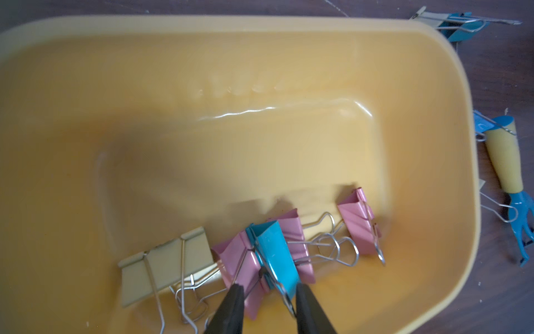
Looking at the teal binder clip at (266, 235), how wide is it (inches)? The width across the teal binder clip at (266, 235) works out to 0.8 in.
